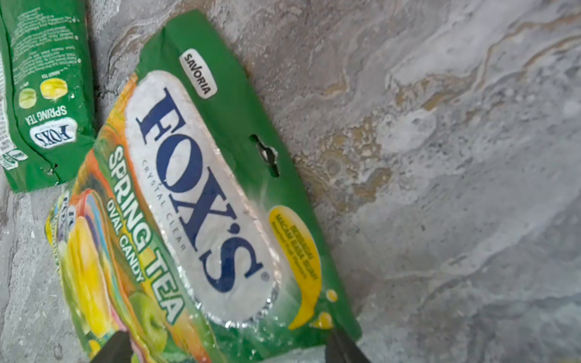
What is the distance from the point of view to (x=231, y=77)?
0.395ft

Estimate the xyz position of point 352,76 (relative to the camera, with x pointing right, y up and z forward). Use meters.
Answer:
(0.021, 0.036, 0.119)

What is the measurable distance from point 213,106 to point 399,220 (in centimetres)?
7.6

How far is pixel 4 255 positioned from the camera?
0.243 metres

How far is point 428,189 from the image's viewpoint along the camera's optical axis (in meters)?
0.113

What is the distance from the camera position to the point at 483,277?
109 mm

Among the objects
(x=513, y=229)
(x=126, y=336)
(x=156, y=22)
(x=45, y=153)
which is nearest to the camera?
(x=126, y=336)

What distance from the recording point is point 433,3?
10.8 centimetres

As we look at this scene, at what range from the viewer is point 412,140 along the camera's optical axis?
11.4cm

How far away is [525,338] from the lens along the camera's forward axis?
107 mm

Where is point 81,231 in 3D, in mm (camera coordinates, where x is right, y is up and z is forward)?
(-99, -22, 135)

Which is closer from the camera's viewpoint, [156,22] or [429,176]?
[429,176]

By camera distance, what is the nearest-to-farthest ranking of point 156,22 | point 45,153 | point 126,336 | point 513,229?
point 126,336 → point 513,229 → point 156,22 → point 45,153

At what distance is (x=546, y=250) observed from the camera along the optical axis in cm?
10.3

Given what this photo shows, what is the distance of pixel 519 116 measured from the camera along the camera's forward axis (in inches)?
4.06

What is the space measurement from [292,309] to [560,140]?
87 mm

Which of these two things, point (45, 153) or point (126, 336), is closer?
point (126, 336)

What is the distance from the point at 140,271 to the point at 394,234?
0.096 metres

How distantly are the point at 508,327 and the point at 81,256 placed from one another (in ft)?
0.538

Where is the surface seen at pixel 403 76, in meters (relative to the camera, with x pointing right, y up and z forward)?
(0.036, 0.033, 0.113)

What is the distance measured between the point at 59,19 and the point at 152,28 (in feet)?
0.205

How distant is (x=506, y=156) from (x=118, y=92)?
0.180 meters

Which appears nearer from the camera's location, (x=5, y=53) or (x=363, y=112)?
(x=363, y=112)
